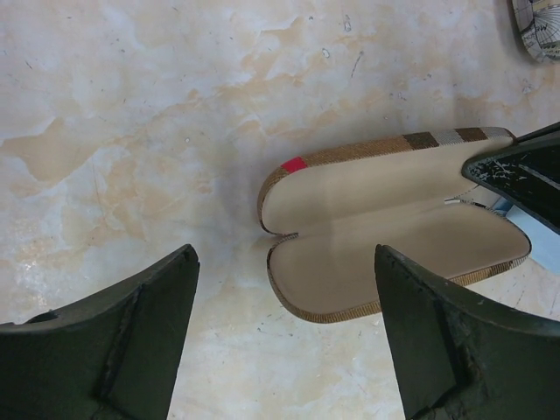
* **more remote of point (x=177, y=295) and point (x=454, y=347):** point (x=177, y=295)
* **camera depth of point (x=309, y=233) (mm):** 209
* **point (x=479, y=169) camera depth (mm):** 212
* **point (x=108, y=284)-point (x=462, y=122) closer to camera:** point (x=108, y=284)
